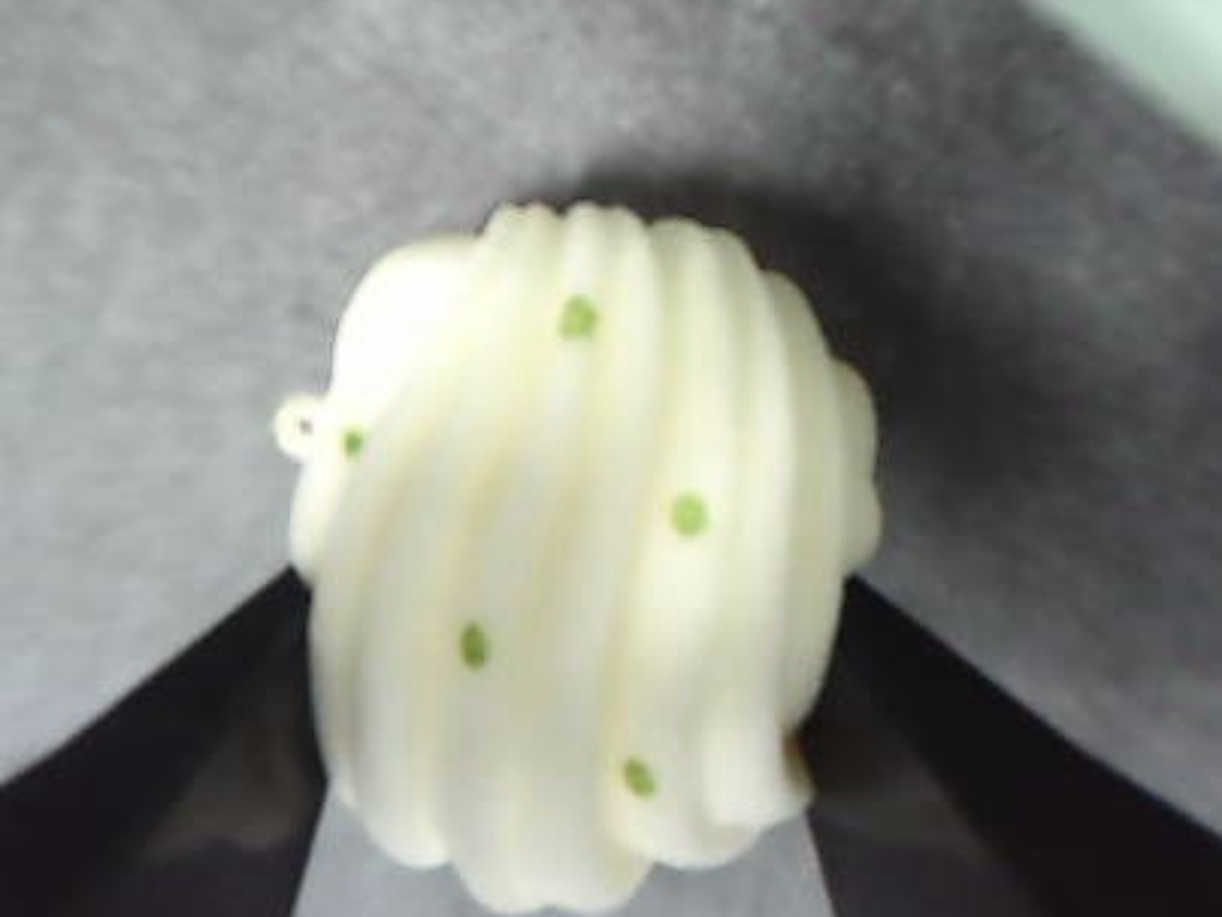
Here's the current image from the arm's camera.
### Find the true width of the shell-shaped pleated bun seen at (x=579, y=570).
approximately 0.043 m

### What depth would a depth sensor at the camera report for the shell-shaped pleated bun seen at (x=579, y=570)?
approximately 0.094 m

